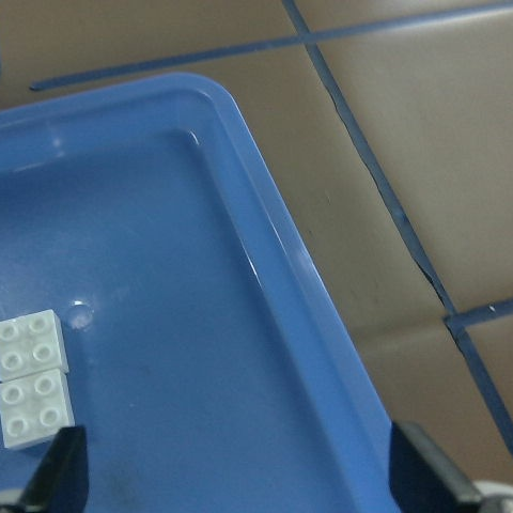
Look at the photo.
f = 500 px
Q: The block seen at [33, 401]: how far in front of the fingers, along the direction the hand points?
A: 0.086m
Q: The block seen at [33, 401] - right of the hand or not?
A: No
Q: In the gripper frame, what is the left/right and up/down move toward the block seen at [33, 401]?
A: 0.095m left, 0.024m down
